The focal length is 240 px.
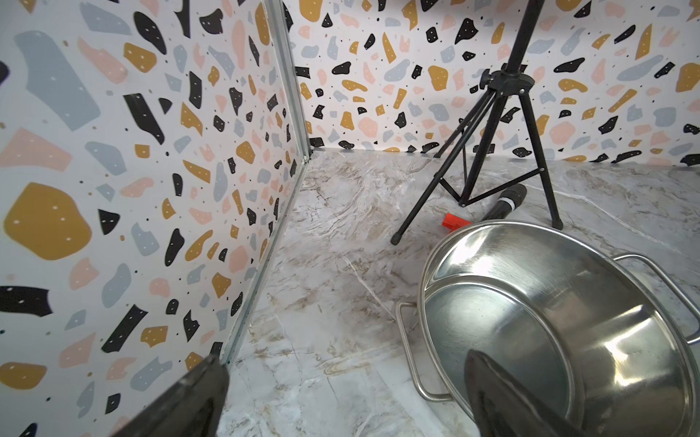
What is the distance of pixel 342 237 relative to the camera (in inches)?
21.86

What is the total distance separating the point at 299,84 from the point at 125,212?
1.663 feet

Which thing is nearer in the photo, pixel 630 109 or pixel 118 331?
pixel 118 331

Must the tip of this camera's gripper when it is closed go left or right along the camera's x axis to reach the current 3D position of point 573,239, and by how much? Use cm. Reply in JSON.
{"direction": "right", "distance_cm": 29.4}

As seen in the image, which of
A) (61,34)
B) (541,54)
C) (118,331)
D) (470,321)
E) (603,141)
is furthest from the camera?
(603,141)

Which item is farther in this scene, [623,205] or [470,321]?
[623,205]

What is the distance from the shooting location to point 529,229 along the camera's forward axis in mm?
339

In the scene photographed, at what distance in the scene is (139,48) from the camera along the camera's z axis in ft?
0.97

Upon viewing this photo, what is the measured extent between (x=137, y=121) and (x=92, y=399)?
0.30 meters

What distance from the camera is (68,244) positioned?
243 mm

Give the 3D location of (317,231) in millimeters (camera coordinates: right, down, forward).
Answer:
(-67, 10, 571)

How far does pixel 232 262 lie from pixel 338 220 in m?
0.24

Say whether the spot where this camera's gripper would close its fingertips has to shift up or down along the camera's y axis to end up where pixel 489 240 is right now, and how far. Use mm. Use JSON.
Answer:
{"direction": "up", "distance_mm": 31}

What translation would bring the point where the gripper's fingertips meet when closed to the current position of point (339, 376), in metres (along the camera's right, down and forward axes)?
(-0.011, 0.177, 0.304)

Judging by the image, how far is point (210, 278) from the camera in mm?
435

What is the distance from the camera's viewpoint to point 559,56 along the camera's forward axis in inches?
20.25

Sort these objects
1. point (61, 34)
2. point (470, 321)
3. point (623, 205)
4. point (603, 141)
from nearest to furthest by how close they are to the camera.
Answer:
point (61, 34) → point (470, 321) → point (623, 205) → point (603, 141)

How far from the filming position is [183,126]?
14.16 inches

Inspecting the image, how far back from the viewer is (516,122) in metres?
0.63

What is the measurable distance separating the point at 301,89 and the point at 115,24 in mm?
429

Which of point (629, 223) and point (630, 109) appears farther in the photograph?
point (630, 109)

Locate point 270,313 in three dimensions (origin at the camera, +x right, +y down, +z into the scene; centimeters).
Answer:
(-14.3, 15.4, 46.6)

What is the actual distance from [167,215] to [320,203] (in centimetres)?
33.5

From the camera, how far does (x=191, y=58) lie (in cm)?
36.5

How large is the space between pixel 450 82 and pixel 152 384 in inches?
30.66

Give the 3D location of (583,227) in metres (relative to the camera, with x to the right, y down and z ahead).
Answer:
(0.512, 0.000, 0.527)

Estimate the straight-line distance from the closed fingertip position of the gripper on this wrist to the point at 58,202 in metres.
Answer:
0.32
